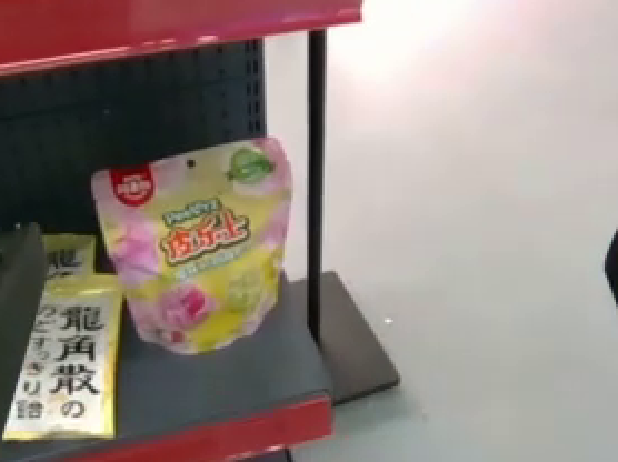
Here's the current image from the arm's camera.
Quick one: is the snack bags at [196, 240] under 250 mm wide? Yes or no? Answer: yes
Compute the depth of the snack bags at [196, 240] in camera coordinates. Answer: 651 mm
